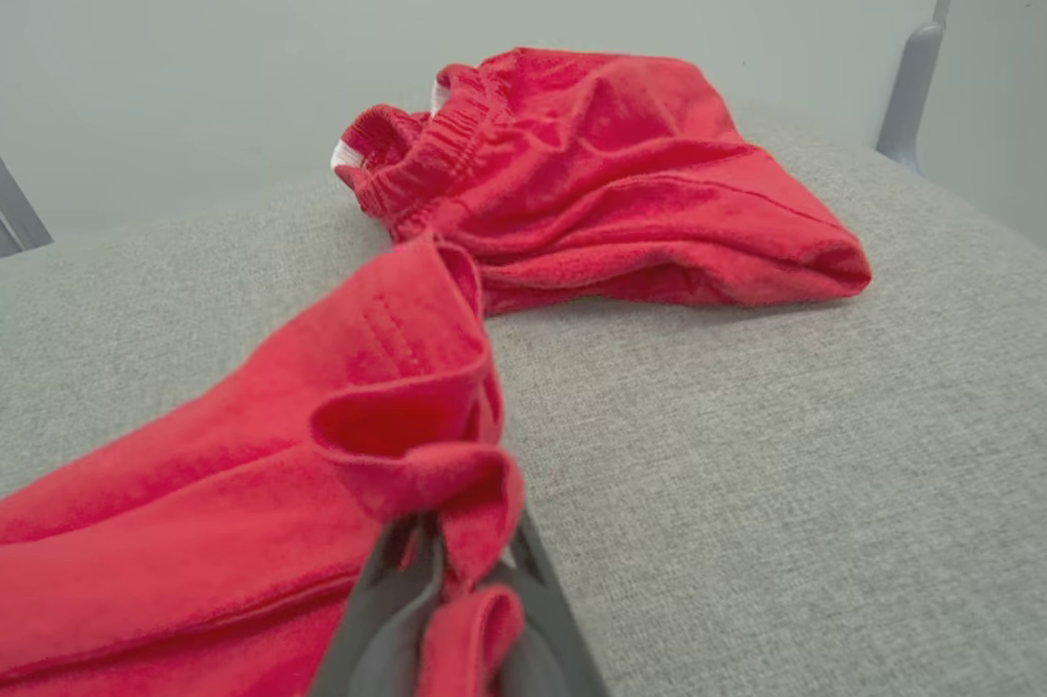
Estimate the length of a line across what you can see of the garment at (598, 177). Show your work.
Real size: about 16.0 cm
Opposite edges: (350, 185), (786, 172)
Apparent size = sqrt((786 - 350)^2 + (185 - 172)^2) = 436 px
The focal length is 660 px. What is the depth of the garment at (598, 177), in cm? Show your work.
Distance from the camera = focal length * real size / apparent size = 660 * 16.0 / 436 = 24.2 cm
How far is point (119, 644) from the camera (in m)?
0.133
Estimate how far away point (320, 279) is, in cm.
26.9
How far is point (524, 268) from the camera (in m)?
0.217
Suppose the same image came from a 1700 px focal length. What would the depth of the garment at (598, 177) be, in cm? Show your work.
Distance from the camera = focal length * real size / apparent size = 1700 * 16.0 / 436 = 62.4 cm
